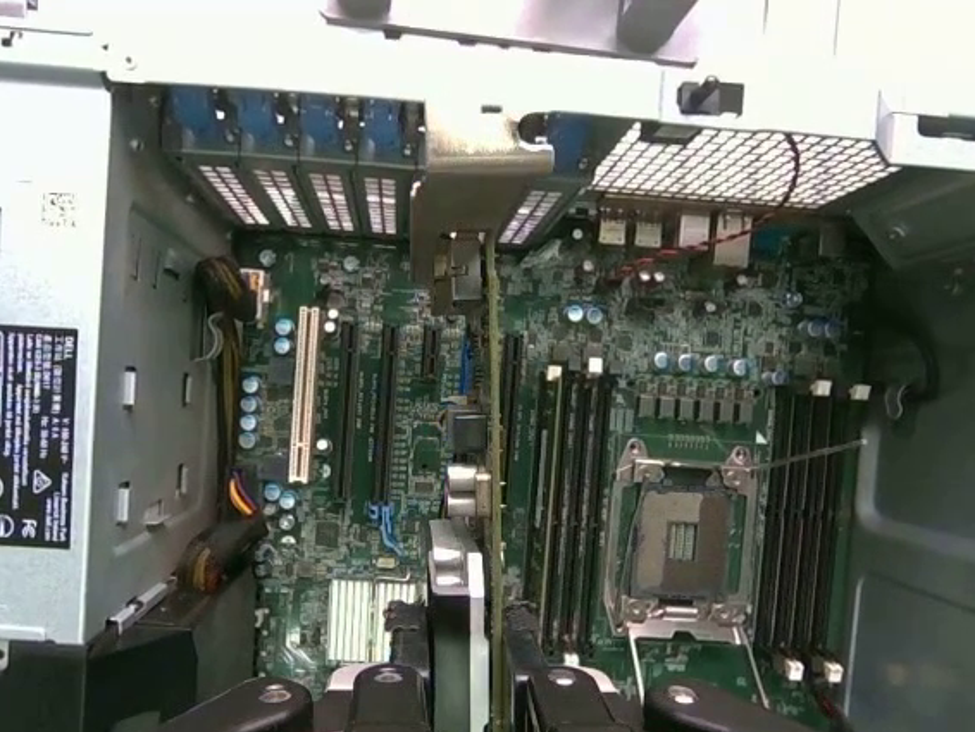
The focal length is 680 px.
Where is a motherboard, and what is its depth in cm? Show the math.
Pixel: (677, 395)
Edge pixels: (239, 461), (854, 478)
Apparent size = √((854 − 239)² + (478 − 461)²) = 615 px
True size ≈ 31.9 cm
Distance from the camera = focal length × true size / apparent size = 680 × 31.9 / 615 = 35.3 cm
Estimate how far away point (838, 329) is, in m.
0.350
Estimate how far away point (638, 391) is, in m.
0.348
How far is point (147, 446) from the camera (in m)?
0.242
